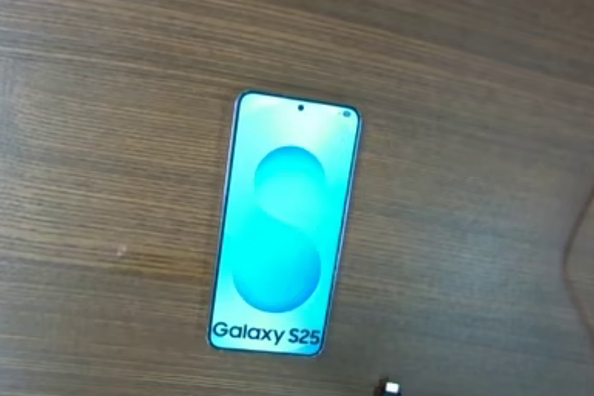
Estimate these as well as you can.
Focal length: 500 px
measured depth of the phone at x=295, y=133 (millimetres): 273
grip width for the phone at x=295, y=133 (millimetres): 70
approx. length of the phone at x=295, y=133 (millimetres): 144
